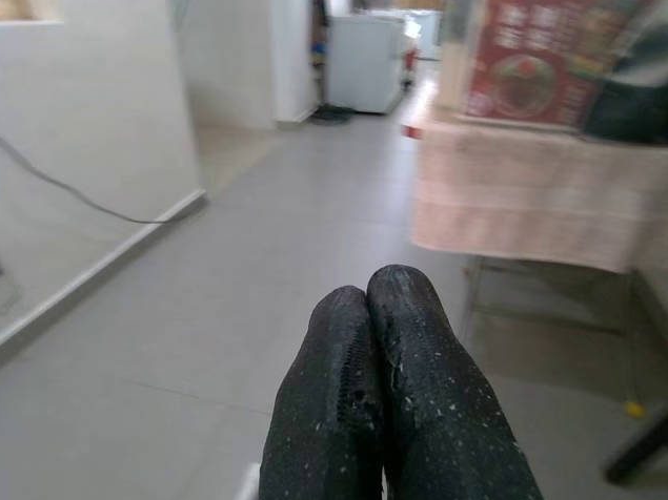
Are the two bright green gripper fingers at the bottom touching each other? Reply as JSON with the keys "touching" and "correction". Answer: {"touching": true, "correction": "The gripper fingers are black with pale specks, not bright green."}
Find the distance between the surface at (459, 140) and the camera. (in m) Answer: 0.683 meters
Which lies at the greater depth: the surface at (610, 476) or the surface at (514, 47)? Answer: The surface at (610, 476)
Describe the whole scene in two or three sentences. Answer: This is a slightly blurry indoor view along a grey floor, with a pale wall on the left and furniture on the right. The gripper's two fingers reach up from the bottom of the view. A large white boxy object stands farther back near the top.
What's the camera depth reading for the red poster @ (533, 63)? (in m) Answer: 0.626 meters
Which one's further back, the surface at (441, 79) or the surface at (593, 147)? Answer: The surface at (441, 79)
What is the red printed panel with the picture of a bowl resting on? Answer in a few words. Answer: On the table covered with a pink cloth
